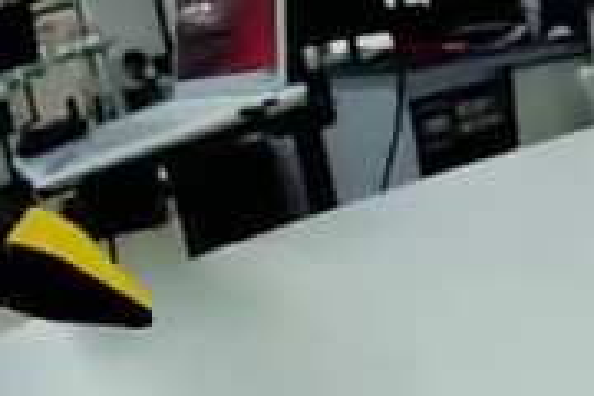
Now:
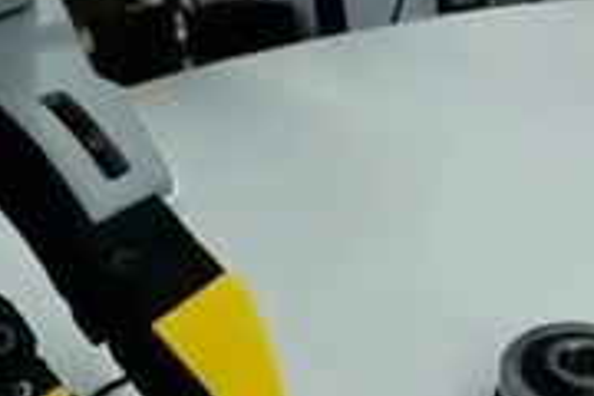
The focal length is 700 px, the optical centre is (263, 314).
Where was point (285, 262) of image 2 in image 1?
out of view
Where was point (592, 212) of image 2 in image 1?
out of view
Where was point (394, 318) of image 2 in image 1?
out of view
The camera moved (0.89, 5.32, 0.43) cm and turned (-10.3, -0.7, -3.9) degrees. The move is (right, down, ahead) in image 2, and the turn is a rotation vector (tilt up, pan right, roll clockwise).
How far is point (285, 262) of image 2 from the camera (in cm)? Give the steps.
In image 1: out of view, so can't triangulate
Estimated depth ≈ 25.8 cm
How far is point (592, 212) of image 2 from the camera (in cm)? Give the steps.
In image 1: out of view, so can't triangulate
Estimated depth ≈ 26.1 cm
